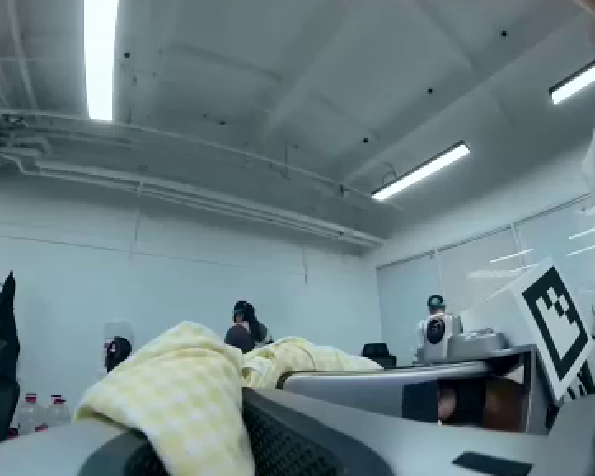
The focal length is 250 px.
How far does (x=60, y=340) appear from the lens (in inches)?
59.04

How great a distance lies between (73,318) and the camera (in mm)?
1653

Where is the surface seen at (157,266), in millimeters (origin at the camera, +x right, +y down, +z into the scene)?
(-1501, 288, 2390)

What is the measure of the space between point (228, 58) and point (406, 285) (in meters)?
3.682

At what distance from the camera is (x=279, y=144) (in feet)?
10.962

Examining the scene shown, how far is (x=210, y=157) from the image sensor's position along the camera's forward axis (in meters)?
2.692

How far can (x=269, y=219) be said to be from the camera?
3.100 m

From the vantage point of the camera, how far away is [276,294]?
3.211 meters

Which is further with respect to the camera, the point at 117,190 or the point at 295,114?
the point at 295,114

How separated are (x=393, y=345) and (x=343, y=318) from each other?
857 mm

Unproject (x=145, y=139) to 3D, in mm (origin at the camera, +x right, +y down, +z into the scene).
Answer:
(-1530, -1111, 2245)

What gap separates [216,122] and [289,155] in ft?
3.598

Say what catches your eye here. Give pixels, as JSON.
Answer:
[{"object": "cloth", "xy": [188, 417]}]

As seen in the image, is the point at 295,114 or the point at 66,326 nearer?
the point at 66,326

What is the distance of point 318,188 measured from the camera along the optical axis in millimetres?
3585

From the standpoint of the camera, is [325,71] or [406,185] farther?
[406,185]

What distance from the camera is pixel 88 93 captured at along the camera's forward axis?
1195mm

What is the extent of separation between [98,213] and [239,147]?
198.0 cm
